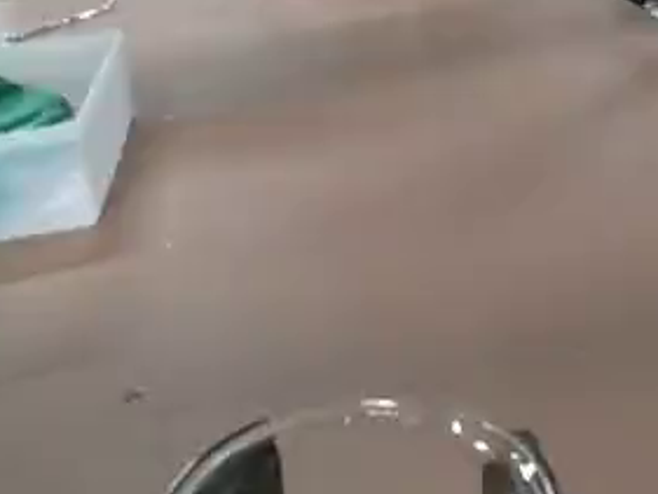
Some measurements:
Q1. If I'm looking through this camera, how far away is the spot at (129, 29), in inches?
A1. Somewhere near 58.9 in.

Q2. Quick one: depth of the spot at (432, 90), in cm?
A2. I'd estimate 99.2 cm.

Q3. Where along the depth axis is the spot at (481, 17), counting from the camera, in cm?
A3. Approximately 121.3 cm.

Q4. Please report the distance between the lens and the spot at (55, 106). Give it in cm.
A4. Looks like 100.6 cm.

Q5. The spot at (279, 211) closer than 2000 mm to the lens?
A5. yes

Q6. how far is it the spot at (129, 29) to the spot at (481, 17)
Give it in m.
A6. Close to 0.604 m.

